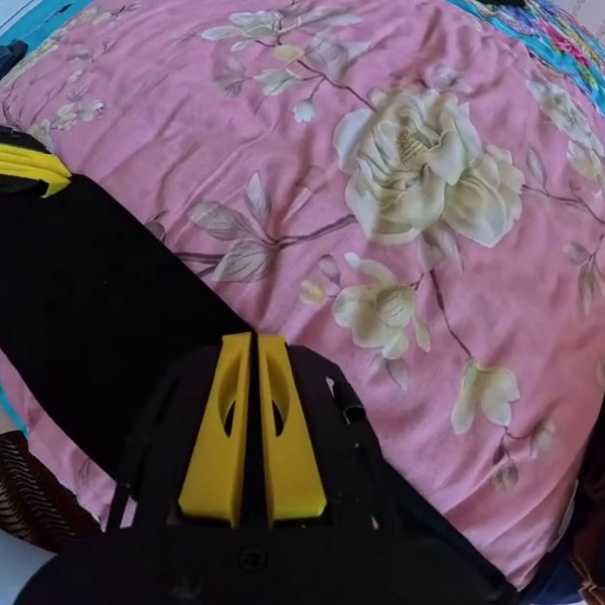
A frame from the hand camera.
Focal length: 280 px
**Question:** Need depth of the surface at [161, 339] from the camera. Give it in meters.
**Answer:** about 0.20 m

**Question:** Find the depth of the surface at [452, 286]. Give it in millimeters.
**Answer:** about 212 mm

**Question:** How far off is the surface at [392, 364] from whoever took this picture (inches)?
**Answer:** about 8 in

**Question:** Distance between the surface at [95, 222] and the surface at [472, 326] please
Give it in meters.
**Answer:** about 0.34 m

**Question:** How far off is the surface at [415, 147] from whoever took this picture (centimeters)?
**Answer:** about 24 cm

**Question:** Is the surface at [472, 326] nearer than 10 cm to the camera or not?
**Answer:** no

